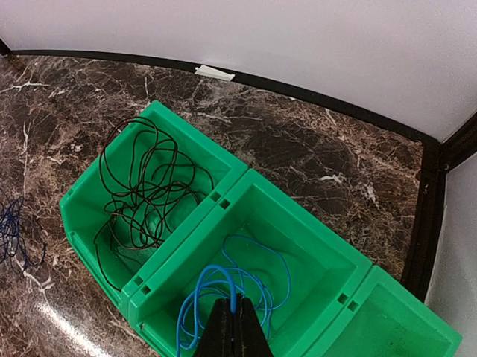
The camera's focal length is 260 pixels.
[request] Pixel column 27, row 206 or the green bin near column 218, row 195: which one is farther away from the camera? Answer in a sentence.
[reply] Of pixel column 27, row 206 and the green bin near column 218, row 195, the one farther from the camera is pixel column 27, row 206.
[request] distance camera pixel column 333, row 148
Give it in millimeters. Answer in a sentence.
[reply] The distance between the lens and pixel column 333, row 148 is 282 mm.
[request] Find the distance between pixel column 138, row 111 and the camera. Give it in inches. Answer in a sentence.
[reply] In this image, the depth of pixel column 138, row 111 is roughly 13.2 in.
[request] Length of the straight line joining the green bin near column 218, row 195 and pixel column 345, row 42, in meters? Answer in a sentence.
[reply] A string stretched from the green bin near column 218, row 195 to pixel column 345, row 42 would measure 0.221 m.
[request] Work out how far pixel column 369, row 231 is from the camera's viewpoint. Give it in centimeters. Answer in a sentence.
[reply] The camera is separated from pixel column 369, row 231 by 24.2 cm.
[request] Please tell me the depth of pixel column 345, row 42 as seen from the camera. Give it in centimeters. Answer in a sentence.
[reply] Along the camera's viewing axis, pixel column 345, row 42 is 24.0 cm out.
